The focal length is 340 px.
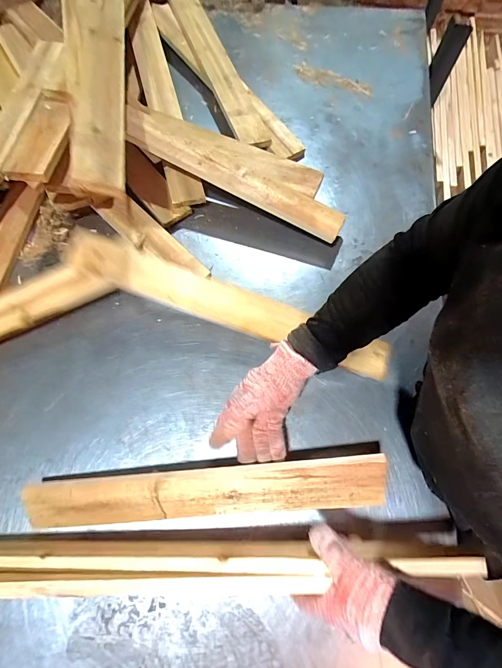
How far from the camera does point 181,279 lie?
49.9 cm

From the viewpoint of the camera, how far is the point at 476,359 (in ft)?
0.645

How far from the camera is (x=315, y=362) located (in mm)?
407

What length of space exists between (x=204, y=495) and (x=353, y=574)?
0.608 feet

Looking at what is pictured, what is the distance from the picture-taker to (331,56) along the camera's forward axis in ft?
2.439

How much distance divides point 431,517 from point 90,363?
0.540m

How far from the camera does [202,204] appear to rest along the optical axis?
0.615 meters

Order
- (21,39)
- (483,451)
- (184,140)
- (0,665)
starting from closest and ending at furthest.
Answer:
1. (483,451)
2. (0,665)
3. (184,140)
4. (21,39)

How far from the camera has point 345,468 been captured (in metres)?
0.401

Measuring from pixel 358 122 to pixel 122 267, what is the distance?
557mm

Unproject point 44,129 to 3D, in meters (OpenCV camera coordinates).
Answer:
(-0.306, -0.303, 0.501)

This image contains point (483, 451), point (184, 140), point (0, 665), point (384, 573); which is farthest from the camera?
point (184, 140)

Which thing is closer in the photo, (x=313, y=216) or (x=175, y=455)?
(x=175, y=455)

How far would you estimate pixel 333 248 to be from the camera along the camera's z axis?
0.594 m

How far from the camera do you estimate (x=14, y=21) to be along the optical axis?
2.315 ft

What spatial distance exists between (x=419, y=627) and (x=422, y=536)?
18.4 centimetres

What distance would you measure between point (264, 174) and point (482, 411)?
0.507 meters

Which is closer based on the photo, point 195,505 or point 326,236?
point 195,505

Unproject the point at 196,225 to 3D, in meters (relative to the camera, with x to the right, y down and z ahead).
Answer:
(-0.100, -0.198, 0.615)

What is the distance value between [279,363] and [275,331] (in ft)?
0.320

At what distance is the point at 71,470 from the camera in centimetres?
48.2

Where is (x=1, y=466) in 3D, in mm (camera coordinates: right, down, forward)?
(-359, 191, 487)
